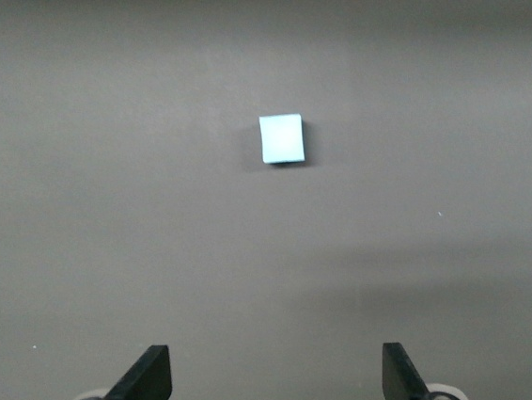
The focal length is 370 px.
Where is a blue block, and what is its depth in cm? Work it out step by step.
Location: (282, 129)
Opposite edges: (280, 115), (284, 161)
Size in pixels = √((284 - 280)² + (161 - 115)²) = 46 px
Physical size ≈ 6.5 cm
Depth = focal length · physical size / size in pixels = 370 · 6.5 / 46 = 52.3 cm
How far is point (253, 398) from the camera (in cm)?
63.7
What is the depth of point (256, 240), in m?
0.588
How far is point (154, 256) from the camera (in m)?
0.594
